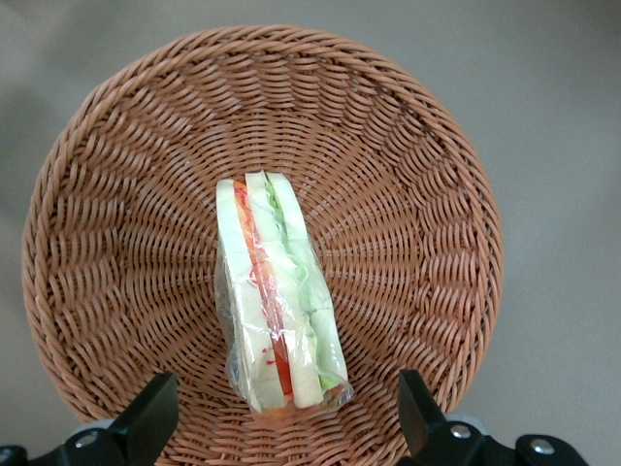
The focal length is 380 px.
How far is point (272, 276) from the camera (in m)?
0.198
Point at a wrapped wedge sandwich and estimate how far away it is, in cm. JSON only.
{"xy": [277, 296], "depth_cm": 19.0}
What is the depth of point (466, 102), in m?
0.291
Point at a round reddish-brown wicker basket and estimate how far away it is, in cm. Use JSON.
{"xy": [108, 195], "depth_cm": 25.3}
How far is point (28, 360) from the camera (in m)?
0.278
